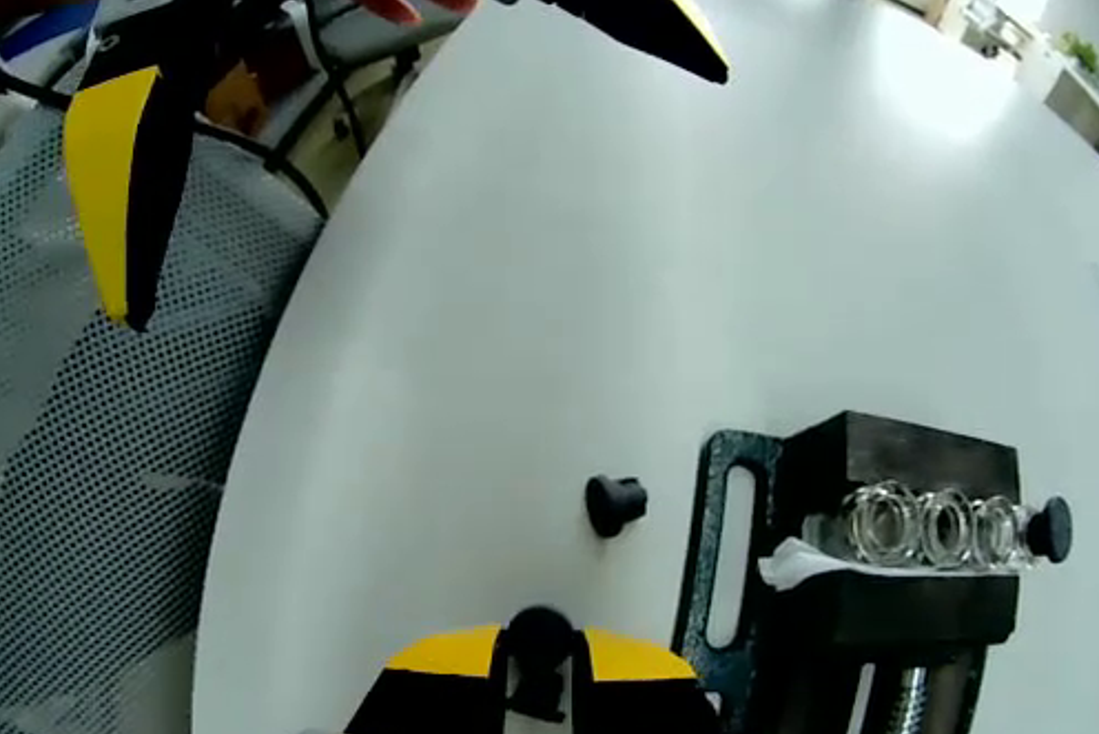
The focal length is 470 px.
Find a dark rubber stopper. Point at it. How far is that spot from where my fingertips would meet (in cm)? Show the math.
Where the fingertips would meet: pixel (543, 617), depth ≈ 12.5 cm
Dark rubber stopper: pixel (614, 504), depth ≈ 13.2 cm
Ahead = object depth − fingertip depth = 13.2 − 12.5 = 0.7 cm
Right of the fingertips ≈ 2.0 cm
Down from the fingertips ≈ -3.2 cm
Straight-line distance = √(ahead² + right² + down²) = √(0.7² + 2.0² + (-3.2)²) = 3.8 cm
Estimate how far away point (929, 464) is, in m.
0.097
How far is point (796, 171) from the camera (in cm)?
19.3
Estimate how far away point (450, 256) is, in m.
0.188
